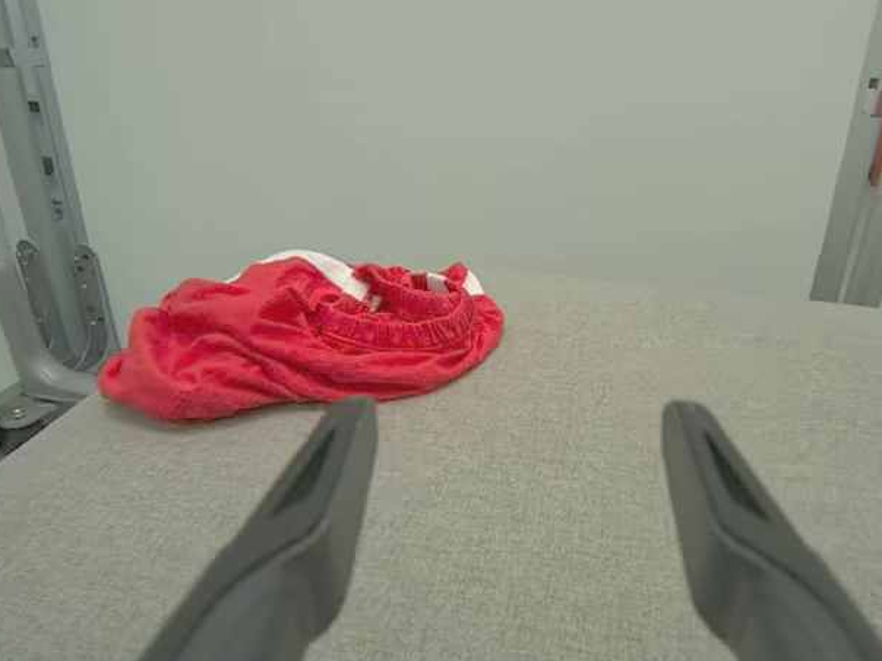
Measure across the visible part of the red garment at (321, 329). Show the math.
Actual size ≈ 21.6 cm
Edge pixels: (122, 352), (499, 309)
Apparent size = √((499 − 122)² + (352 − 309)²) = 379 px
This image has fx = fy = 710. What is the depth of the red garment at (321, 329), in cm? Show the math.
Depth = focal length × actual size / apparent size = 710 × 21.6 / 379 = 40.5 cm
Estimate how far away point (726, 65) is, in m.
0.749
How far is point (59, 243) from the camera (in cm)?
102.3
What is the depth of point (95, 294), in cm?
106.3
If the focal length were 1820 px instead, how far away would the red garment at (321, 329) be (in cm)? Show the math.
Depth = focal length × actual size / apparent size = 1820 × 21.6 / 379 = 103.7 cm
